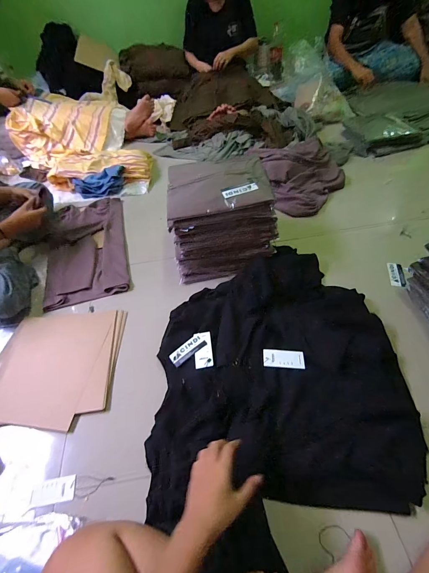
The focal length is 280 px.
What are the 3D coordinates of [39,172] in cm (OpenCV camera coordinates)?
(-91.5, -59.5, 145.5)

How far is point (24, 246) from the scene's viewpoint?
98.1 centimetres

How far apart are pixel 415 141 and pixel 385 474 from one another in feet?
4.369

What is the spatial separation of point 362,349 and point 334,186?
2.364ft

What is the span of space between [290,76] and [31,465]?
8.856 feet

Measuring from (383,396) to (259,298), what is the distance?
335 millimetres

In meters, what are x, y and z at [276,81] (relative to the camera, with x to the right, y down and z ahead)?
(0.430, -1.420, 1.929)

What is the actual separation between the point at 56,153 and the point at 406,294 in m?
1.637

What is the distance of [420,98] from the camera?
155.5cm

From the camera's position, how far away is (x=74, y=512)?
0.507 m

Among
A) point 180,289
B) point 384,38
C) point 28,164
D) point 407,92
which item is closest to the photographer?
point 180,289

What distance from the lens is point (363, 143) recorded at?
1.265 m

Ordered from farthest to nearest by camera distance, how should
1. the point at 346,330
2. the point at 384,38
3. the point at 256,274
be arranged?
the point at 384,38 → the point at 256,274 → the point at 346,330

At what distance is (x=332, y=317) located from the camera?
68.4cm

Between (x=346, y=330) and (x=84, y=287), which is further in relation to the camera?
(x=84, y=287)

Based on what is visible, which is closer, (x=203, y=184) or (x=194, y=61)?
(x=203, y=184)

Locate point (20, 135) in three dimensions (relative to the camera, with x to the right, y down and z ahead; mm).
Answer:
(-954, -740, 1369)

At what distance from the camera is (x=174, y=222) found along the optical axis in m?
0.710

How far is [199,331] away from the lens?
69.2 centimetres

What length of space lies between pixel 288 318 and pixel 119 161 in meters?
1.000

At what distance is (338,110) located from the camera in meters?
1.454

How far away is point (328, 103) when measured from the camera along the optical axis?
1.459 m
